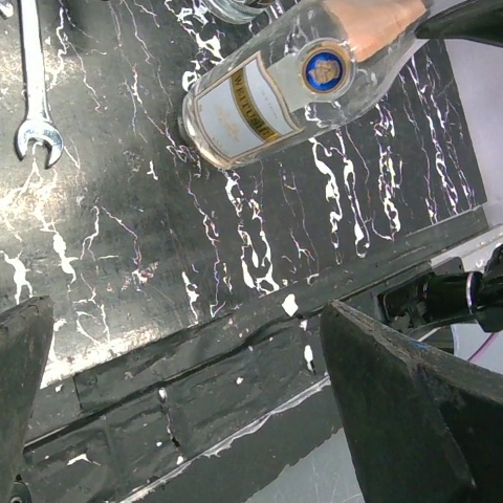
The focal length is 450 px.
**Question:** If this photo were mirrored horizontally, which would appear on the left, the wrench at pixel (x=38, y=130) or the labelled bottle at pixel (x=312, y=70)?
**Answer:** The labelled bottle

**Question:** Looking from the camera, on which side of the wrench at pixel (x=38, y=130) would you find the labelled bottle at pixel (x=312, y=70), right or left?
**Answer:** Right

